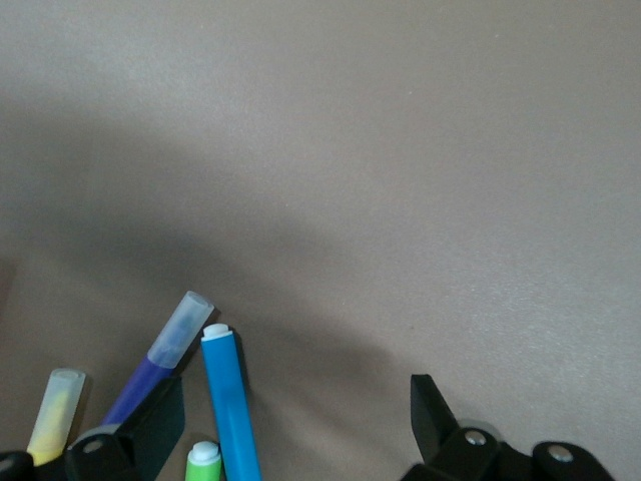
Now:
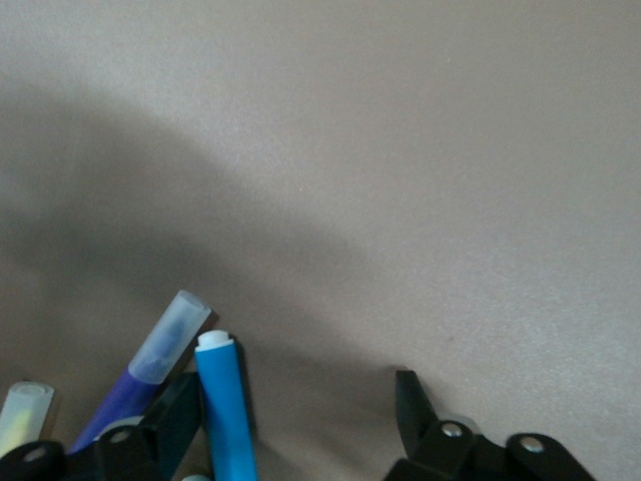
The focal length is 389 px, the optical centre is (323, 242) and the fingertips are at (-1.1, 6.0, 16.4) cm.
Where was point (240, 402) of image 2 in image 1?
[239, 380]
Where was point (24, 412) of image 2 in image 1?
[63, 392]
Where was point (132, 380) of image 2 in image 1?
[151, 365]
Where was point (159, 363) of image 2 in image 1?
[173, 351]
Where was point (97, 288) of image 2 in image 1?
[119, 288]
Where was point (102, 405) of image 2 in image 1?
[125, 388]
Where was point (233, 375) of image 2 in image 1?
[233, 359]
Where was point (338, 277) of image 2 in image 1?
[331, 273]
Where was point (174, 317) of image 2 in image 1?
[184, 313]
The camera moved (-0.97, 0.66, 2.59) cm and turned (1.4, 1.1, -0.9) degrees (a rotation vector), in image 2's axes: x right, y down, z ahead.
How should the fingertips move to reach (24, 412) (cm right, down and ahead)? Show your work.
Match in image 1: (63, 392)
Lens distortion: small
With the camera's turn undone = (63, 392) rotated by (-1.4, -1.1, 0.9) degrees = (47, 401)
Disparity in x = 47 - 24 = 23 px
Pixels from centre = 47 - 323 = -276 px
Depth = (focal length × move right - pixels from centre × move ahead) / disparity = (389 × (-0.97) - (-276) × 2.59) / 23 = (-377.33 - (-714.84)) / 23 = 337.51 / 23 = 14.7 cm
Right of the camera = (x - centre x) × depth / focal length = (24 - 323) × 14.7 / 389 = -11.3 cm
Down from the camera = (y - centre y) × depth / focal length = (412 - 242) × 14.7 / 389 = 6.4 cm
From the fingertips = (right, down, depth) - fingertips = (-11.3, 6.4, 14.7) - (-1.1, 6.0, 16.4) = (-10.2, 0.4, -1.7) cm
Would the fingertips close on that exact spot? no
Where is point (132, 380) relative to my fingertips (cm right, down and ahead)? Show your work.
Match in image 1: (151, 365)
Lens distortion: small
With the camera's turn undone = (151, 365) rotated by (-1.4, -1.1, 0.9) degrees = (139, 374)
Disparity in x = 139 - 132 = 7 px, too small to triangulate
Depth by eye ≈ 14.6 cm
Right of the camera = (x - centre x) × depth / focal length = (132 - 323) × 14.6 / 389 = -7.2 cm
Down from the camera = (y - centre y) × depth / focal length = (380 - 242) × 14.6 / 389 = 5.2 cm
From the fingertips = (right, down, depth) - fingertips = (-7.2, 5.2, 14.6) - (-1.1, 6.0, 16.4) = (-6.1, -0.8, -1.8) cm
Would the fingertips close on that exact spot? no
